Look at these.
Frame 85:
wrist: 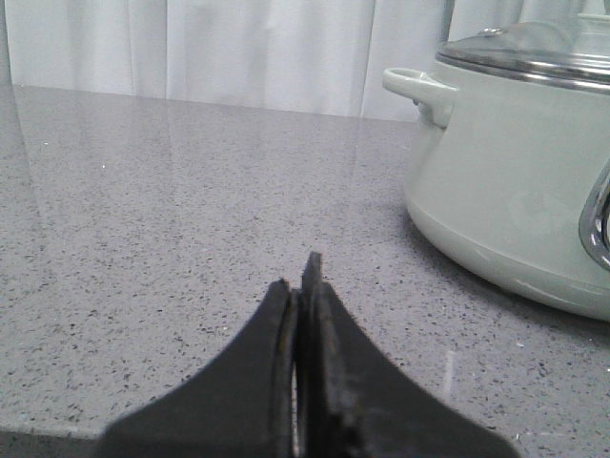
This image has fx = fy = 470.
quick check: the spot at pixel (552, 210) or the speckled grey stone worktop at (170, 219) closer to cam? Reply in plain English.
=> The spot at pixel (552, 210), by the look of it.
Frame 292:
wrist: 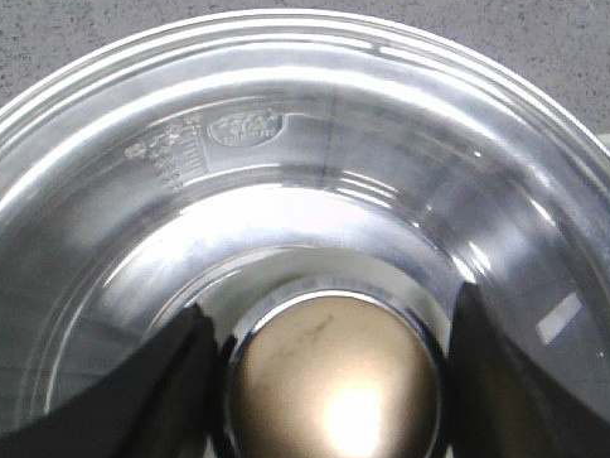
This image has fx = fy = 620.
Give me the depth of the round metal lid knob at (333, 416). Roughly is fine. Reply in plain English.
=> It's 106 millimeters away.
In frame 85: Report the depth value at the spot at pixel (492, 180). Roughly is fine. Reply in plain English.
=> 270 millimeters from the camera.
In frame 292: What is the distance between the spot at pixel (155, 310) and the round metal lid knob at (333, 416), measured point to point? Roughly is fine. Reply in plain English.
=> Looks like 161 millimeters.
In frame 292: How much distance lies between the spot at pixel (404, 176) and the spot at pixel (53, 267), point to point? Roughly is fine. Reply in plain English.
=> Straight line: 125 millimeters.
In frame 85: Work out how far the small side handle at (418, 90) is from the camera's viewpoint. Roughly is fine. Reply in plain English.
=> Approximately 293 millimeters.
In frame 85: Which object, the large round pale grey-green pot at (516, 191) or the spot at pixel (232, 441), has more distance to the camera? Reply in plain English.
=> Looks like the large round pale grey-green pot at (516, 191).
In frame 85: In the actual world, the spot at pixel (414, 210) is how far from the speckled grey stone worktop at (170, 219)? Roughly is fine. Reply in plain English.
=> Roughly 184 millimeters.
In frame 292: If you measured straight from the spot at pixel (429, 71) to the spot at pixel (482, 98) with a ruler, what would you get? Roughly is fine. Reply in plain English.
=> They're about 20 millimeters apart.
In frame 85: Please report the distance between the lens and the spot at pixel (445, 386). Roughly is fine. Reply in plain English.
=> I'd say 223 millimeters.
